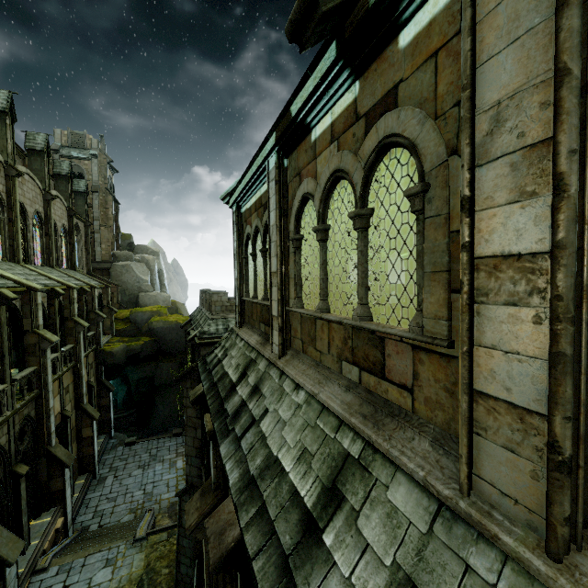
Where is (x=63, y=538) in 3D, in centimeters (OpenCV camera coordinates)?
(-1251, 1331, 1598)

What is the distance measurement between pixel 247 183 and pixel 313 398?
545 cm

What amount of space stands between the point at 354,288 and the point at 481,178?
9084 mm

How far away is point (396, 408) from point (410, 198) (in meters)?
1.95

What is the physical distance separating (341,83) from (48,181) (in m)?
31.8

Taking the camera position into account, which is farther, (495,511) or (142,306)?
(142,306)

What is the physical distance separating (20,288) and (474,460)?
63.6 feet

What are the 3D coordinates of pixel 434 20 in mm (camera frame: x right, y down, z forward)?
(1099, -2144, 2307)

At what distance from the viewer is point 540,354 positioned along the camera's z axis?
1569 mm

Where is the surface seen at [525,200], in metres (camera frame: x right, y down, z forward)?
(1.27, -0.51, 1.61)

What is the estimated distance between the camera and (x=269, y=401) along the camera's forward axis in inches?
191

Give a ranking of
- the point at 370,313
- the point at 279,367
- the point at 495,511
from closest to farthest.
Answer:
1. the point at 495,511
2. the point at 370,313
3. the point at 279,367

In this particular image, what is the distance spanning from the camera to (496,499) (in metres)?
1.82

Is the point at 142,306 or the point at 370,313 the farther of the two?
the point at 142,306

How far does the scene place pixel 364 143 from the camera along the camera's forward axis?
3.17 meters

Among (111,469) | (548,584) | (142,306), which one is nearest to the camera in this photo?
(548,584)

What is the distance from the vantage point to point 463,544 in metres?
1.83

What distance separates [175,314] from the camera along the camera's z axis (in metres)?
37.4

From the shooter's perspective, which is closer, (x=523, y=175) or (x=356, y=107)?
(x=523, y=175)

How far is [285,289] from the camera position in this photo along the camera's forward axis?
17.9 ft

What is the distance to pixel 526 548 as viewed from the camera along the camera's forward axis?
1.60 m

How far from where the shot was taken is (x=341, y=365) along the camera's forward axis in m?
3.80

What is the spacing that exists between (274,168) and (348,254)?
18.8ft
